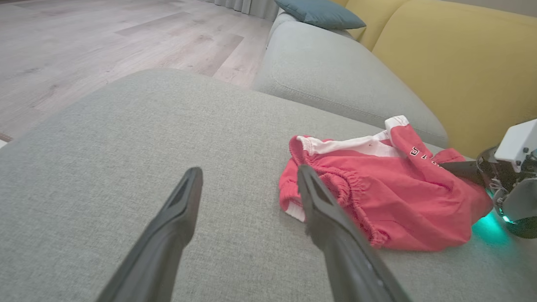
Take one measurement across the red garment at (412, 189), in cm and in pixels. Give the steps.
True span: about 22.3 cm
Endpoints: (289, 146), (485, 215)
Span in pixels = sqrt((485 - 289)^2 + (215 - 146)^2) = 208 px
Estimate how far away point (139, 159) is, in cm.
24.3
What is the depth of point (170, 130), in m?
0.289
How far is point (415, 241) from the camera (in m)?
0.221
